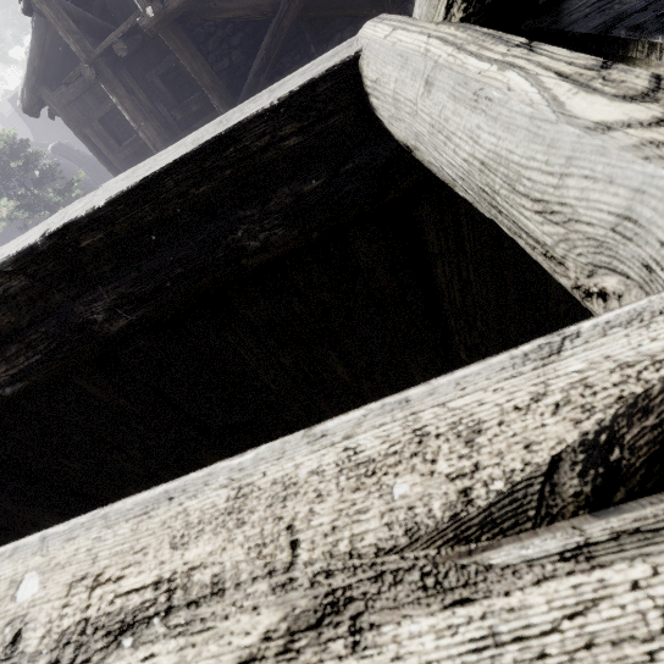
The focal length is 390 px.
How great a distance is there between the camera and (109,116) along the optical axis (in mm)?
14996

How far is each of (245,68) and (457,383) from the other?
1199cm

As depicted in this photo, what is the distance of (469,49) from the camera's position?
3.70 ft

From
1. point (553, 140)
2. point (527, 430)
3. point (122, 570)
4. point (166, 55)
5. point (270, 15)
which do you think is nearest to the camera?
point (527, 430)

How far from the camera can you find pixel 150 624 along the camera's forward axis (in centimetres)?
50

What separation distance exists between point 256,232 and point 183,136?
13077 mm

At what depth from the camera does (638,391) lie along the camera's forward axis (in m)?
0.45

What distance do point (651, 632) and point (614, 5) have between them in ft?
5.75

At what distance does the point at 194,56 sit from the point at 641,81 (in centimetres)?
1024

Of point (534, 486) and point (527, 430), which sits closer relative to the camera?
point (534, 486)

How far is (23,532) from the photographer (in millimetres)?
3506

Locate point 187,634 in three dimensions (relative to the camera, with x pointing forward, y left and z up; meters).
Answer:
(0.47, 0.18, -0.38)

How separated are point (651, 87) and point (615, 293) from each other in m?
0.37

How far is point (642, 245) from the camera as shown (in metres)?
0.60

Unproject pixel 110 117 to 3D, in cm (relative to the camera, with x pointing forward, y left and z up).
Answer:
(1504, 833, 800)

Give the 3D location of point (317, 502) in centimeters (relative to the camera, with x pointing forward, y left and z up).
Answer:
(53, 2, -24)

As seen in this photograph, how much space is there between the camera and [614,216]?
65 centimetres

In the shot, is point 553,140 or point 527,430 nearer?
point 527,430

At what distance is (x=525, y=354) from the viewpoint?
1.75ft

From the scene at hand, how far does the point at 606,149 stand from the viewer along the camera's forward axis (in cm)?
68

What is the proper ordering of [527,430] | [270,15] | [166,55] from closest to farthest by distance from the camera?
[527,430] < [270,15] < [166,55]

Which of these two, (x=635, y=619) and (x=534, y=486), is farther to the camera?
(x=534, y=486)

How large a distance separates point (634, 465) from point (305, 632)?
42cm
